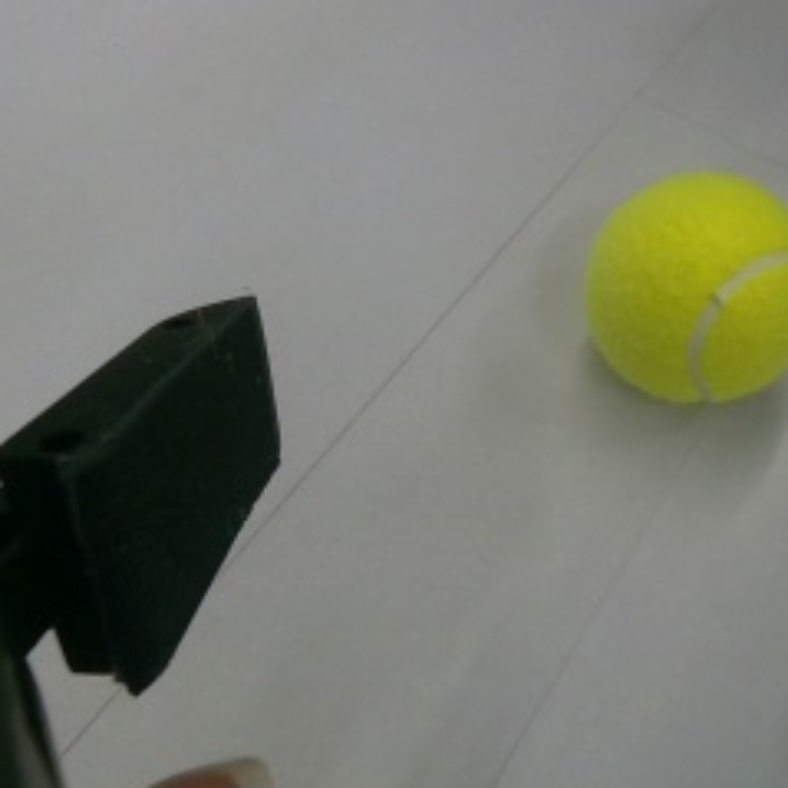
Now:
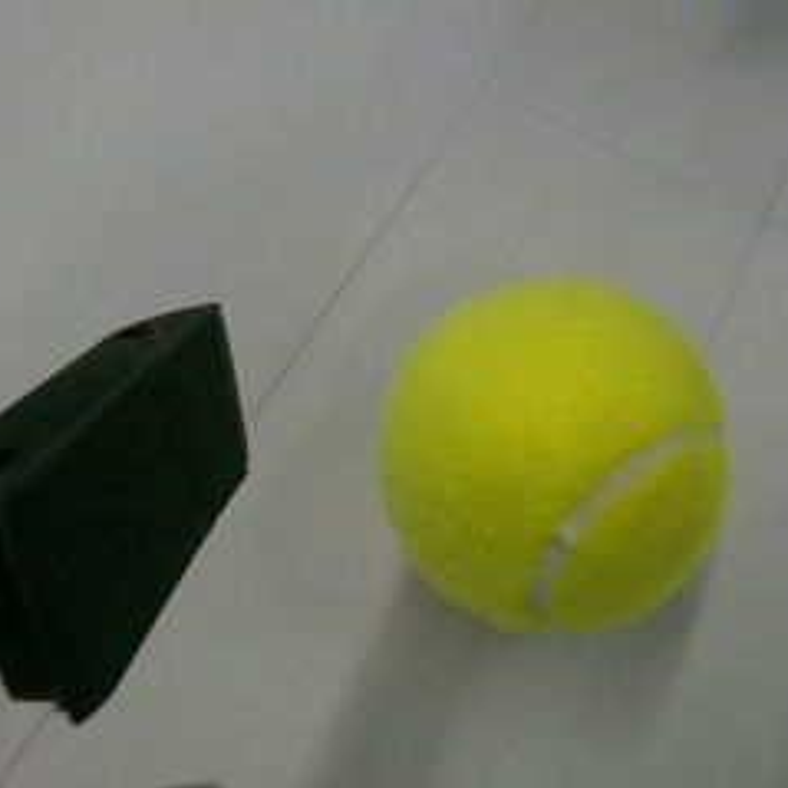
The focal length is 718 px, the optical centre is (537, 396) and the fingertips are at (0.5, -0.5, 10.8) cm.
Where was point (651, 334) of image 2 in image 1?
[773, 198]
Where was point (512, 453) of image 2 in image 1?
[691, 241]
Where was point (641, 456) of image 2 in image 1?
[769, 257]
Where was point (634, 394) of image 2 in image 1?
[765, 222]
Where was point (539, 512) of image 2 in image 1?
[705, 280]
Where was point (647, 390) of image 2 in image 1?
[772, 223]
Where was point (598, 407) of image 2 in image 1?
[743, 223]
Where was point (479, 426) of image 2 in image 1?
[671, 230]
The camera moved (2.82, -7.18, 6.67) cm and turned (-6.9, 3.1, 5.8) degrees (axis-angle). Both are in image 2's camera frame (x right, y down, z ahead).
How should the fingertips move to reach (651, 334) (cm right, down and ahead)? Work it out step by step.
Match in image 1: (773, 198)
Lens distortion: small
With the camera's turn undone = (773, 198) rotated by (6.9, -3.1, -5.8) degrees = (714, 83)
Parallax in y = 83 − 334 = -251 px
Pixels from centre = 83 − 396 = -313 px
Depth = (focal length × move down − pixels from centre × move ahead) / parallax = (718 × (-7.18) − (-313) × 6.67) / (-251) = (-5155.24 − (-2087.71)) / (-251) = -3067.53 / (-251) = 12.2 cm
Right of the camera = (x − centre x) × depth / focal length = (651 − 537) × 12.2 / 718 = 1.9 cm
Down from the camera = (y − centre y) × depth / focal length = (334 − 396) × 12.2 / 718 = -1.1 cm
Offset = (right, down, depth) − fingertips = (1.9, -1.1, 12.2) − (0.5, -0.5, 10.8) = (1.4, -0.6, 1.4) cm
Would the fingertips close on that exact spot? no
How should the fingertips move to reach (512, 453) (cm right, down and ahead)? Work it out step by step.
Match in image 1: (691, 241)
Lens distortion: small
With the camera's turn undone = (691, 241) rotated by (6.9, -3.1, -5.8) degrees = (634, 136)
Parallax in y = 136 − 453 = -317 px
Pixels from centre = 136 − 396 = -260 px
Depth = (focal length × move down − pixels from centre × move ahead) / parallax = (718 × (-7.18) − (-260) × 6.67) / (-317) = (-5155.24 − (-1734.2)) / (-317) = -3421.04 / (-317) = 10.8 cm
Right of the camera = (x − centre x) × depth / focal length = (512 − 537) × 10.8 / 718 = -0.4 cm
Down from the camera = (y − centre y) × depth / focal length = (453 − 396) × 10.8 / 718 = 0.9 cm
Offset = (right, down, depth) − fingertips = (-0.4, 0.9, 10.8) − (0.5, -0.5, 10.8) = (-0.9, 1.4, 0.0) cm
Would the fingertips close on that exact spot? maybe
